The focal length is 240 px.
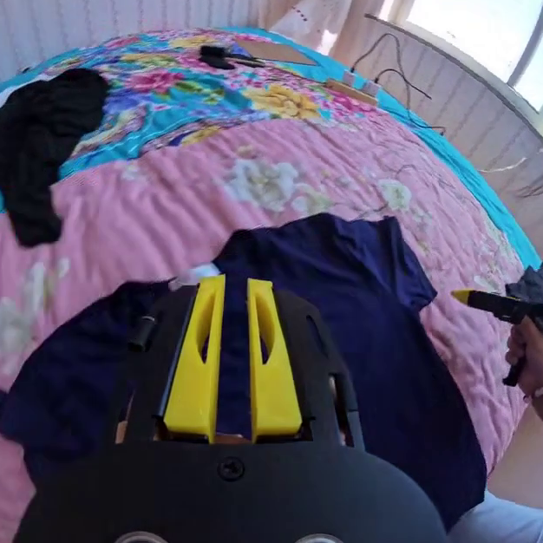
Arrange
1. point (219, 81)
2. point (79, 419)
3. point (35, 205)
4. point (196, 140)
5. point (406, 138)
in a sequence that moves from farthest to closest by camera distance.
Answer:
1. point (406, 138)
2. point (219, 81)
3. point (196, 140)
4. point (35, 205)
5. point (79, 419)

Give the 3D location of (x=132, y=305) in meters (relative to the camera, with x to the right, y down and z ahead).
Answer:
(-0.157, 0.039, 0.247)

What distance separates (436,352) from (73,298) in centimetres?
50.7

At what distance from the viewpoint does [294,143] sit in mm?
476

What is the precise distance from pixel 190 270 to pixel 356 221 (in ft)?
0.91

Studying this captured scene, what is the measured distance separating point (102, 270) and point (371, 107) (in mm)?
965

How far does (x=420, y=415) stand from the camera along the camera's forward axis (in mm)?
269

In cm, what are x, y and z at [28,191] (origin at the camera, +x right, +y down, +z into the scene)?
(-40.8, -14.3, 26.8)

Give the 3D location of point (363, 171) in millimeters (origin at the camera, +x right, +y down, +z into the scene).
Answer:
(203, -214, 488)

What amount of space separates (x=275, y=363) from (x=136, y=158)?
454mm

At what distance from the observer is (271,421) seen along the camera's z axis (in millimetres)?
61

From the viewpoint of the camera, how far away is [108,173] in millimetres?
333

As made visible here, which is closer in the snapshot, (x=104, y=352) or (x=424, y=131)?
(x=104, y=352)

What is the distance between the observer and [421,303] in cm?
36.5

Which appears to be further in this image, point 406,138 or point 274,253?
point 406,138

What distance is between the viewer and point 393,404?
273mm

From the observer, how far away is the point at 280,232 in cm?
34.1

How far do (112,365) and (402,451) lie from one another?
1.225ft

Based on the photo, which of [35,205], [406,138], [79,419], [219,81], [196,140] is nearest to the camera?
[79,419]

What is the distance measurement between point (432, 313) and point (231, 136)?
0.50 metres

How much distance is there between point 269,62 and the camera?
2.474 ft

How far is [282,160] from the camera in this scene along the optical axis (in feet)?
1.39

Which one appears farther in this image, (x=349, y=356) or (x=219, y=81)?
(x=219, y=81)
